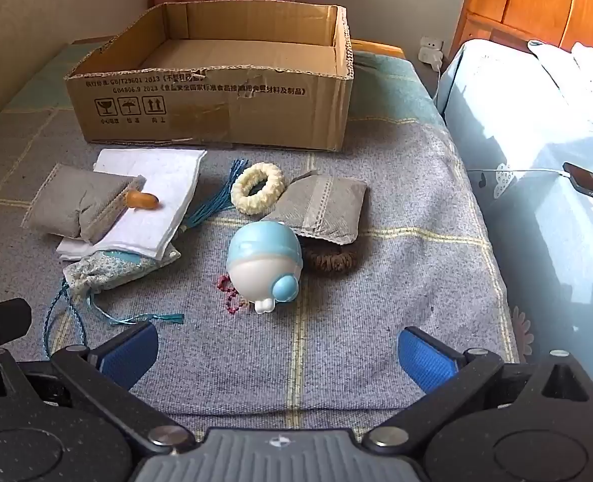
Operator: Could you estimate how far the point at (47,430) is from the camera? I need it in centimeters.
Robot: 5.2 centimeters
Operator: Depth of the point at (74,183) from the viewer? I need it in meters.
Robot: 0.249 meters
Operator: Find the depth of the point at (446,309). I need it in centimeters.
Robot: 23.7 centimeters
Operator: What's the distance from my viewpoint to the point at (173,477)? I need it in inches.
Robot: 1.9 inches
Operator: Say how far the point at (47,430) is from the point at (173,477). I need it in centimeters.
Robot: 2.8 centimeters
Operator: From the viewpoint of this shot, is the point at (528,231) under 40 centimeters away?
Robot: No
